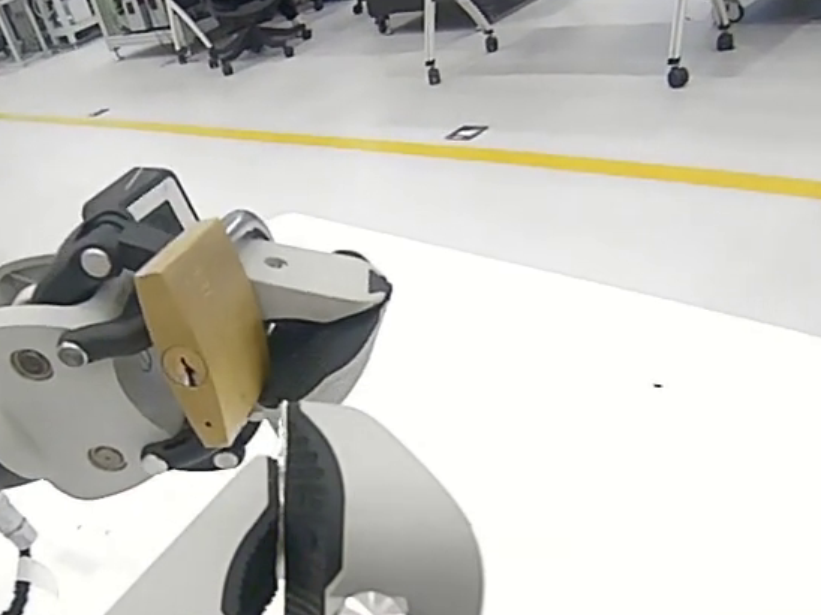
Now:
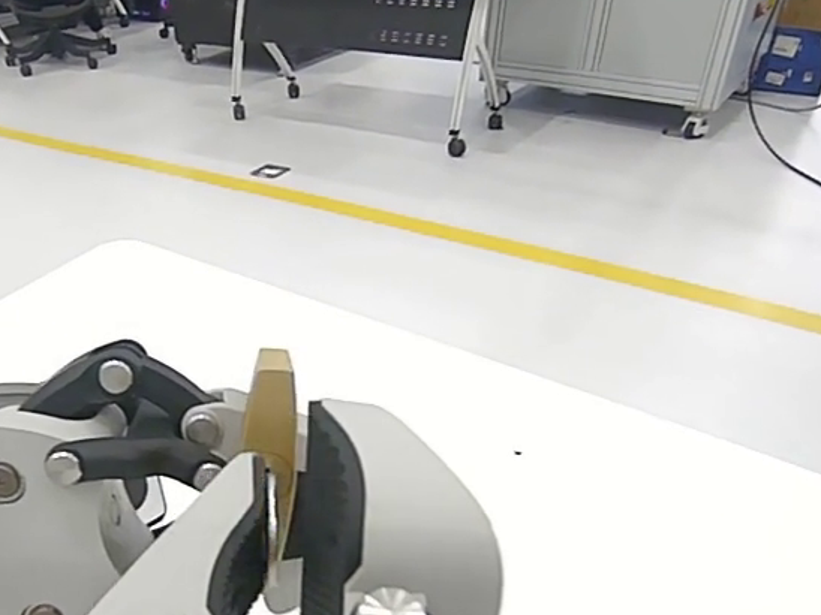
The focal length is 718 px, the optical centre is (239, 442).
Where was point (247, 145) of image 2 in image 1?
[443, 109]
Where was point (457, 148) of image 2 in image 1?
[678, 78]
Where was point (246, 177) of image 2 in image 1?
[441, 142]
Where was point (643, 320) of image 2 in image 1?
out of view
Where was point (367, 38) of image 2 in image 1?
out of view
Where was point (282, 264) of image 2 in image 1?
[479, 225]
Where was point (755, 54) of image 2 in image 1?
out of view
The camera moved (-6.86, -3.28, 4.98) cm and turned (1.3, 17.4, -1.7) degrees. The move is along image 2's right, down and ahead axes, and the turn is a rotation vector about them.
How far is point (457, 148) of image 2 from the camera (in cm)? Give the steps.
In image 1: (678, 78)
Lens distortion: too large to triangulate
Depth ≈ 253.9 cm
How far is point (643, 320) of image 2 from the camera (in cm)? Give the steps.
In image 1: out of view, so can't triangulate
Depth ≈ 169.8 cm
